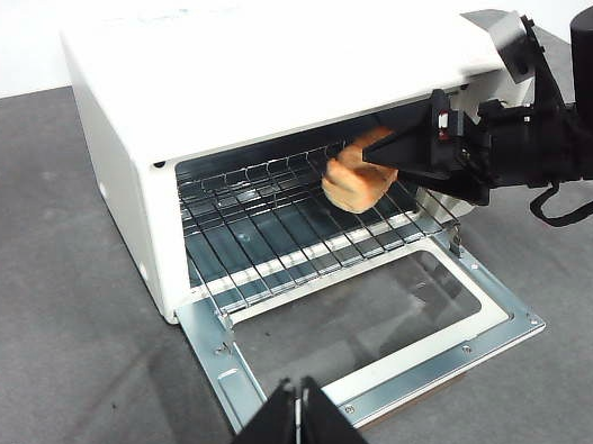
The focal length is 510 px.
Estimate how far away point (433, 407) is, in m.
0.442
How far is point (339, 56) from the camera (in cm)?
41.3
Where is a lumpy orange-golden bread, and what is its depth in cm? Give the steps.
Position in the image: (353, 182)
Edge pixels: (345, 148), (383, 194)
Apparent size = √((383 - 345)² + (194 - 148)²) = 60 px
Physical size ≈ 5.4 cm
Depth = focal length × physical size / apparent size = 510 × 5.4 / 60 = 45.9 cm
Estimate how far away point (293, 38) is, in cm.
42.9
